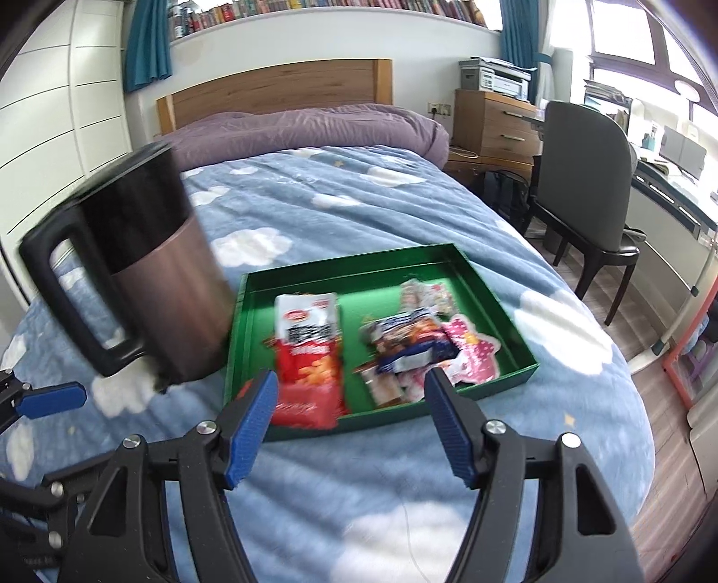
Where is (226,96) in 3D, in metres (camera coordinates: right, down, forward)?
(-0.779, -1.275, 1.256)

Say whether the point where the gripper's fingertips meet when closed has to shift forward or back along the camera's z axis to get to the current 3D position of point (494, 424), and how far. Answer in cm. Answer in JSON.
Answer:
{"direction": "back", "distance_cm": 5.8}

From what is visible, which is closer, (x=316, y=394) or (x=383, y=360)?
(x=316, y=394)

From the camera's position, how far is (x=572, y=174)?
2.061ft

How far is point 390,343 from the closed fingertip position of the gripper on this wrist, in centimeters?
11.7

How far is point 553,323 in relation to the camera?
0.287 meters

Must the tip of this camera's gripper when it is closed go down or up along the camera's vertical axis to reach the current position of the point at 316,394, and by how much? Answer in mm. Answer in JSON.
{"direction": "down", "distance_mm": 43}

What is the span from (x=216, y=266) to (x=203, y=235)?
0.129ft

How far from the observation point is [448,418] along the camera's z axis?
0.084 m

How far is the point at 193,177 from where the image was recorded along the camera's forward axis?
0.883 metres

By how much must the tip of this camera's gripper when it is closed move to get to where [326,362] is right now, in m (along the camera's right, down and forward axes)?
(-0.024, 0.023, 0.129)

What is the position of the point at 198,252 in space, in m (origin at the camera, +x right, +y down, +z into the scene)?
(-0.144, -0.045, 0.231)

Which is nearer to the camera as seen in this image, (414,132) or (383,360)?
(383,360)

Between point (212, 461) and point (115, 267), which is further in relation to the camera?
point (115, 267)

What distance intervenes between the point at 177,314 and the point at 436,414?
234 mm

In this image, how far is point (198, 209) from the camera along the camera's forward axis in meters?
0.613

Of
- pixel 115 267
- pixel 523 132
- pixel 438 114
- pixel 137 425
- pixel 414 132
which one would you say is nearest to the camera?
pixel 115 267

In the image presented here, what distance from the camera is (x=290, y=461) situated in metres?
0.200

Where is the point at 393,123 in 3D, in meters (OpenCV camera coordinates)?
(0.186, -0.775, 1.026)

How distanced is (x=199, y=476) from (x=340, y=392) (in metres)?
0.196

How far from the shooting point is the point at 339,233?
1.479 feet

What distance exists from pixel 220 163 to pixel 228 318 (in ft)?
3.421

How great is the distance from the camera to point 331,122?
3.324ft

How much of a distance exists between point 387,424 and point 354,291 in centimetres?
18.2

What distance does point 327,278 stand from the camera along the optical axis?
377mm

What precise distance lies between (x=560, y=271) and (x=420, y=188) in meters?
1.127

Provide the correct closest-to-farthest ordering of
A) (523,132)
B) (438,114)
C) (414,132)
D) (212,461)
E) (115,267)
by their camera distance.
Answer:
(212,461) < (115,267) < (414,132) < (523,132) < (438,114)
